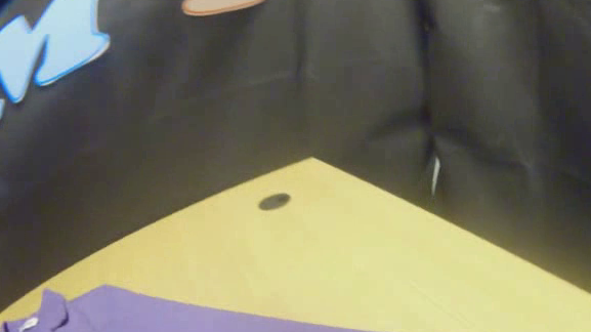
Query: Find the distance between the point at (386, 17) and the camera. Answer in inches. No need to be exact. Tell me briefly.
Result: The point at (386, 17) has a depth from the camera of 16 in.
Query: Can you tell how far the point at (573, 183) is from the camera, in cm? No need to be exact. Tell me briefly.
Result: The point at (573, 183) lies at roughly 31 cm from the camera.
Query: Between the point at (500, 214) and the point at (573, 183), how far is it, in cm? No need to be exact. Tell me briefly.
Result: The distance from the point at (573, 183) to the point at (500, 214) is 12 cm.
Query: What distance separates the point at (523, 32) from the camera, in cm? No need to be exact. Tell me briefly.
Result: The point at (523, 32) lies at roughly 30 cm from the camera.
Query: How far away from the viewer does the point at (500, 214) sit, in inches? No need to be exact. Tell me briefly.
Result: The distance between the lens and the point at (500, 214) is 15 in.
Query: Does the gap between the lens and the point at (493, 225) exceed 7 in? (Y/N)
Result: Y
